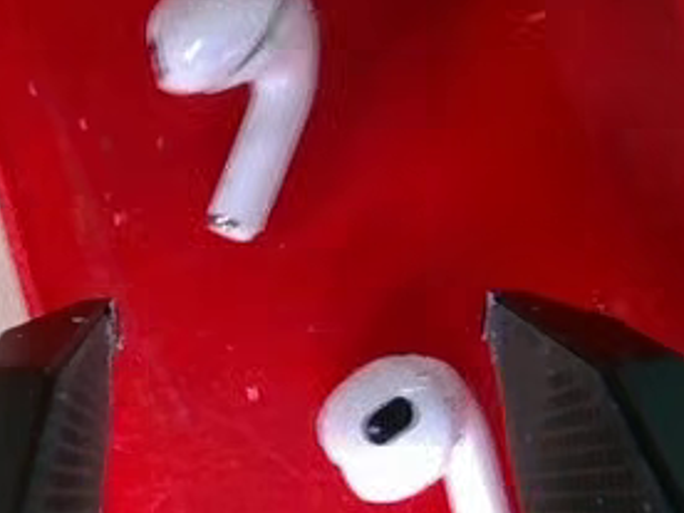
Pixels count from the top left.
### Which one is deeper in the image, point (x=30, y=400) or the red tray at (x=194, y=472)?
The red tray at (x=194, y=472), it's more distant.

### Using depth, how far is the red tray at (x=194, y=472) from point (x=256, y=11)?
Best guess: 6.1 centimeters.

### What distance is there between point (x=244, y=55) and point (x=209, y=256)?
The distance is about 2.9 centimeters.

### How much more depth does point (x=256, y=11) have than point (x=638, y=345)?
by 2.7 centimeters

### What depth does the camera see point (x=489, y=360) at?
Roughly 13.2 centimeters.

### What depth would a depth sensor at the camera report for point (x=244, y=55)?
It's about 11.1 centimeters away.

